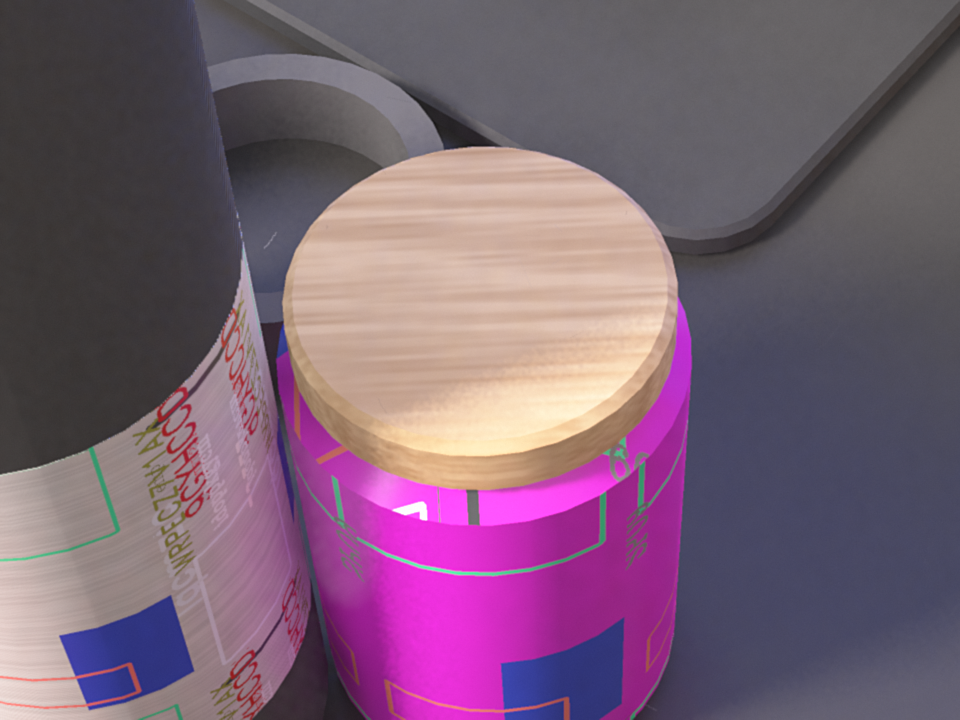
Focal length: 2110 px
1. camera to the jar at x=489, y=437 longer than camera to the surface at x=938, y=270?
no
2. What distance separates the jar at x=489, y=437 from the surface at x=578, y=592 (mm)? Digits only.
54
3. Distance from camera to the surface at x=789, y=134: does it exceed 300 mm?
yes
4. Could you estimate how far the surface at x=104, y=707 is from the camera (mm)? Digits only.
413
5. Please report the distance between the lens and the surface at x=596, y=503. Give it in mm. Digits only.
396
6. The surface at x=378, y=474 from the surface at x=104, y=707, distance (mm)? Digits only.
74
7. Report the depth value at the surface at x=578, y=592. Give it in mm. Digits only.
418
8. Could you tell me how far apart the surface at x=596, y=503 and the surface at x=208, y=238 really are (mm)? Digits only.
95
